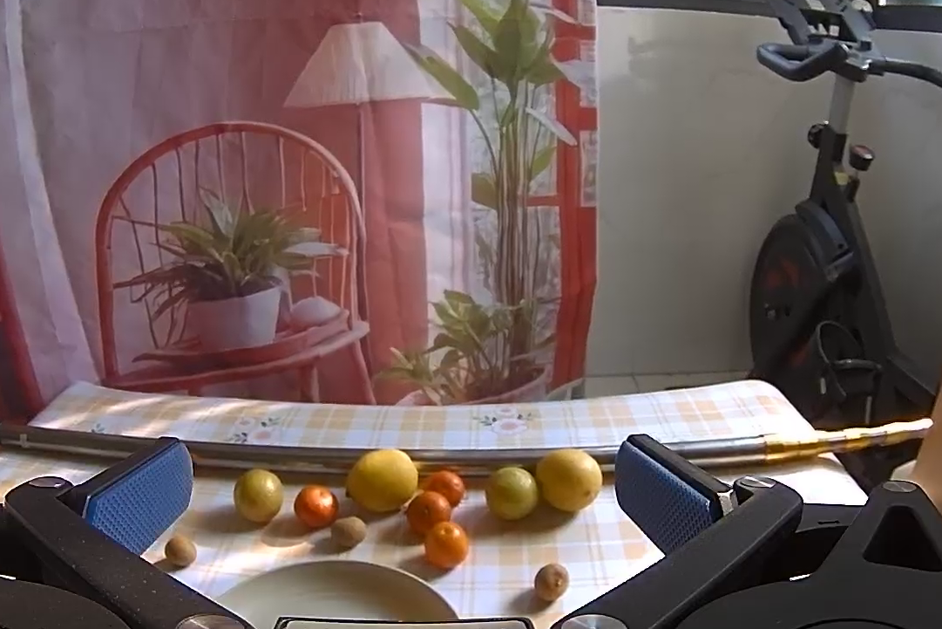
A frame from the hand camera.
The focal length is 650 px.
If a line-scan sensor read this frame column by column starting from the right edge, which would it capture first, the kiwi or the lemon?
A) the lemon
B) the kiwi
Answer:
B) the kiwi
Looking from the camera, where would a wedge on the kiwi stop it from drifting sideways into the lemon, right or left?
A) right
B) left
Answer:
B) left
